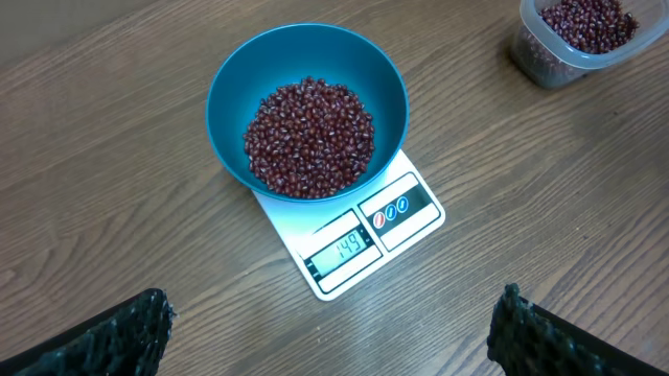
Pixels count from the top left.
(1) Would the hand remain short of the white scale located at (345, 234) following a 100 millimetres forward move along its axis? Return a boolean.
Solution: true
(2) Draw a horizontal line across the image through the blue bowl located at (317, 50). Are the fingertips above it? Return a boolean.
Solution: False.
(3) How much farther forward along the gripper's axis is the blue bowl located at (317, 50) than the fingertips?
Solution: About 284 millimetres along the axis.
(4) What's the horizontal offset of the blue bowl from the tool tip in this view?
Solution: From here, 19 millimetres to the left.
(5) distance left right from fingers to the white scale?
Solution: Looks like 9 millimetres to the right.
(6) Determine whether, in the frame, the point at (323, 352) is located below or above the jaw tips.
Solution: The point at (323, 352) appears below the jaw tips in the frame.
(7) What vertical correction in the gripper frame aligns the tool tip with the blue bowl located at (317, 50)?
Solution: You'd move 48 millimetres up.
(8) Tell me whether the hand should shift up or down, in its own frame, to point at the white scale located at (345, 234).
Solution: Move the gripper down.
